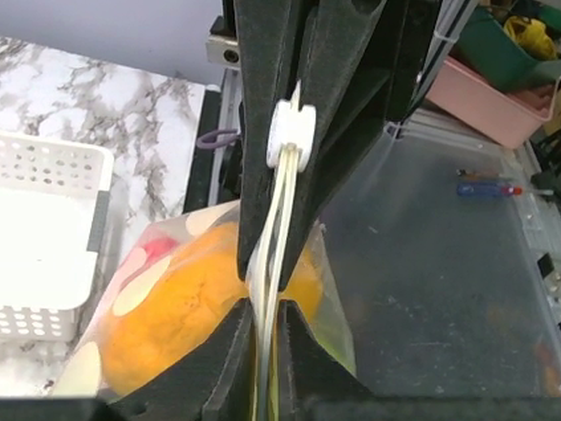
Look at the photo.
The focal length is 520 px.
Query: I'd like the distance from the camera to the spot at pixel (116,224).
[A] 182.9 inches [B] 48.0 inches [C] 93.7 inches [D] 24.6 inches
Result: [D]
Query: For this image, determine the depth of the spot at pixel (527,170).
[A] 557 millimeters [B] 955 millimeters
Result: [B]
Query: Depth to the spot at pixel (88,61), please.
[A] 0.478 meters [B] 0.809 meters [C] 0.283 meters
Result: [B]
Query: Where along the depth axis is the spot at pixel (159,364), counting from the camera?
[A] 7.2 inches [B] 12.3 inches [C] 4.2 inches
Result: [A]
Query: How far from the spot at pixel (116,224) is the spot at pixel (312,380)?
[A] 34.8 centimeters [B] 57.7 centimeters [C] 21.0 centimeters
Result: [B]
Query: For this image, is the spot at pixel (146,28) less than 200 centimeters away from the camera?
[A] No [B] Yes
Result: [B]
